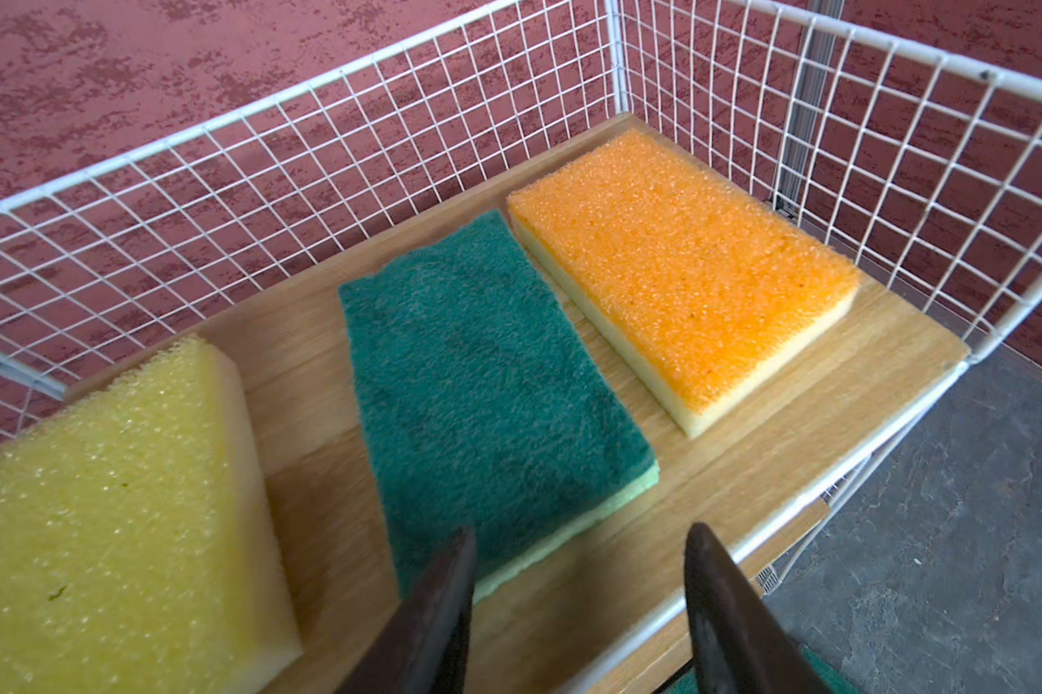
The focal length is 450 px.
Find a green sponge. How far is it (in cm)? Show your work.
Pixel: (507, 443)
Endpoints: (373, 466), (578, 336)
Span in the image = sqrt((578 - 373)**2 + (466 - 336)**2) = 243 px
Actual span ~ 6.6 cm
Distance = focal length * actual span / span in the image = 450 * 6.6 / 243 = 12.2 cm
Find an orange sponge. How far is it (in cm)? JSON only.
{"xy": [709, 290], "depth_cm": 14.3}
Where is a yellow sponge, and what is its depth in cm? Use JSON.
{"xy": [121, 580], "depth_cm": 11.2}
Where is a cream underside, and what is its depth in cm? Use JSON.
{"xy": [691, 421], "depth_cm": 12.6}
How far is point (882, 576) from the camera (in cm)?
44.1
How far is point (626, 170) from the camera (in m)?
0.187
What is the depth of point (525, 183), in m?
0.228
